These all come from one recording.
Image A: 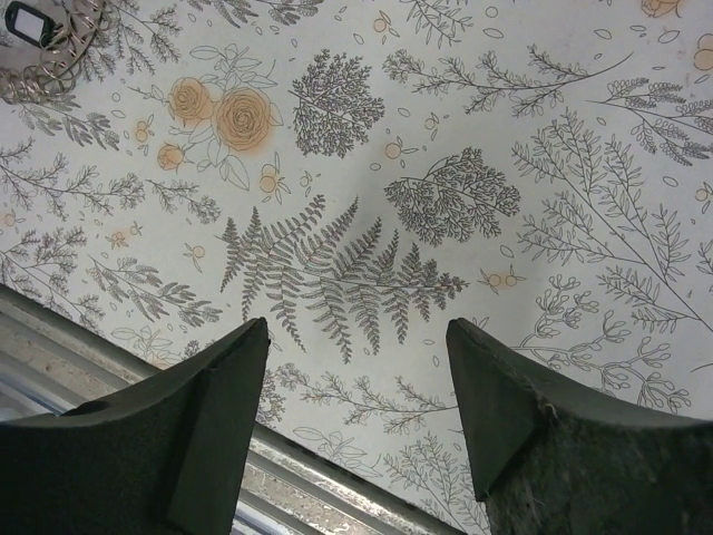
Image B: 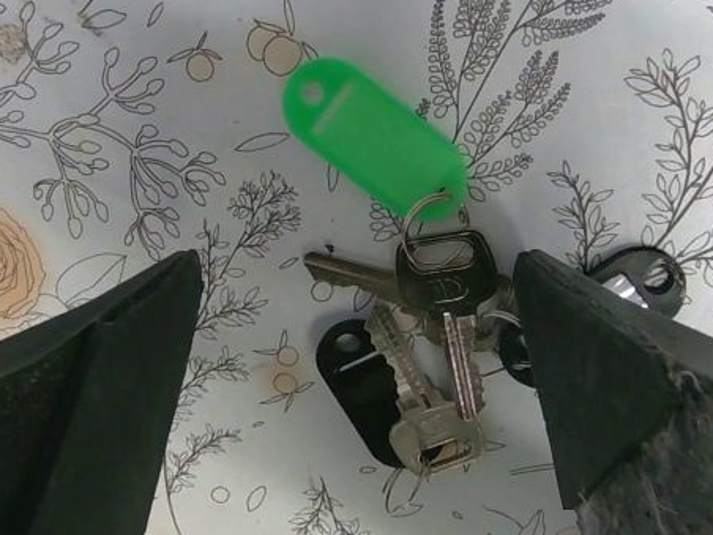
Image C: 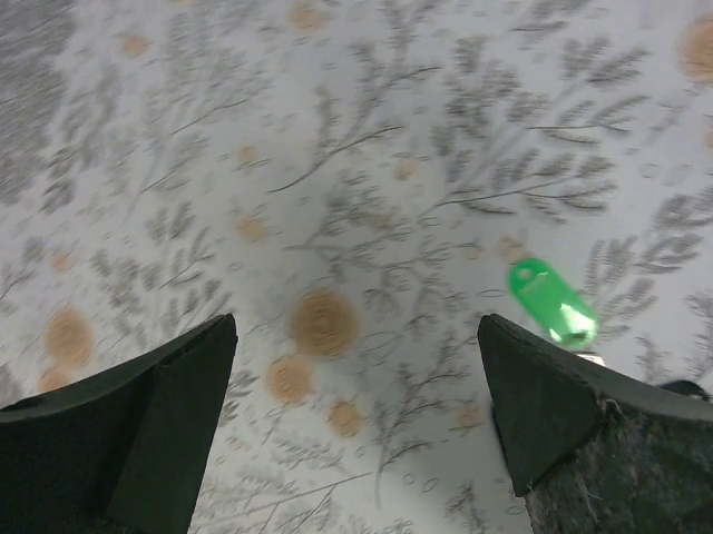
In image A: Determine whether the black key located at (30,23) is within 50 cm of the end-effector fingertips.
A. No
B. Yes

B

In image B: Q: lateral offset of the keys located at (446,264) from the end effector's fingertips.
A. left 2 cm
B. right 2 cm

B

